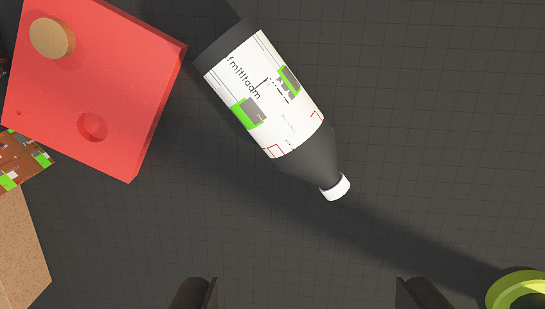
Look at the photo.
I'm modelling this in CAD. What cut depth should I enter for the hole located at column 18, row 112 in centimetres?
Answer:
0.3
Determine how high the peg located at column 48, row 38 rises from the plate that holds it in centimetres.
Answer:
1.2
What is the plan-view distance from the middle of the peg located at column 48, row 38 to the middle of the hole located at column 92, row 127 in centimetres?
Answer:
9.2
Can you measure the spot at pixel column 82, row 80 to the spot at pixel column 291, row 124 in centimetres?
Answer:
21.8
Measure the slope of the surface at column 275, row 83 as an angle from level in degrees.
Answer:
36
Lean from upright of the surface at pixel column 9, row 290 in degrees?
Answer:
0
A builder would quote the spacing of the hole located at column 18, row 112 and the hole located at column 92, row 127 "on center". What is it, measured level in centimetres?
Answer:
8.0
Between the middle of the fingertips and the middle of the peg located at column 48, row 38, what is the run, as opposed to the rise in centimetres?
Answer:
24.3
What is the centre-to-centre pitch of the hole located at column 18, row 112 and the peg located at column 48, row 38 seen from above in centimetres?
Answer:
9.8
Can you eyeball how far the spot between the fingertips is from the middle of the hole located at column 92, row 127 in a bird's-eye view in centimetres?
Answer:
22.0
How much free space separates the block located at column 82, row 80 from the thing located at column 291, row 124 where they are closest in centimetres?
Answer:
1.9
